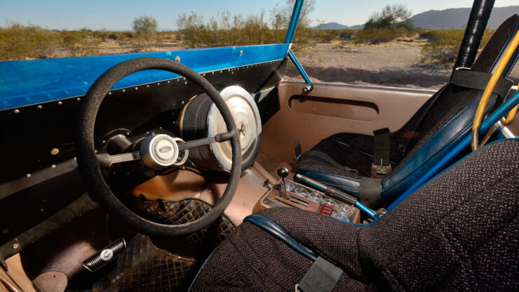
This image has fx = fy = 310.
Input: Give me the range from the camera to the steering wheel at pixel x=149, y=147. (Unit: centimetres) Round it.
Output: Close to 68 centimetres.
Input: Give me the range from the camera to the seat belt harness at pixel x=381, y=154. (Unit: centimetres) Round it.
Output: Close to 114 centimetres.
Input: Give me the range from the camera to the gear shift lever at pixel x=283, y=187. (Unit: centimetres) Round it.
Output: Close to 99 centimetres.
Input: Give me the range from the camera to the blue metal tube at pixel x=299, y=67. (Unit: centimetres) Round it.
Output: Close to 150 centimetres.
Input: Give me the range from the camera to the point at x=55, y=148. (Unit: centimetres) Round it.
Output: Close to 76 centimetres.
Input: Give me the range from the camera to the point at x=129, y=126. (Unit: centimetres) Round it.
Output: Close to 88 centimetres.
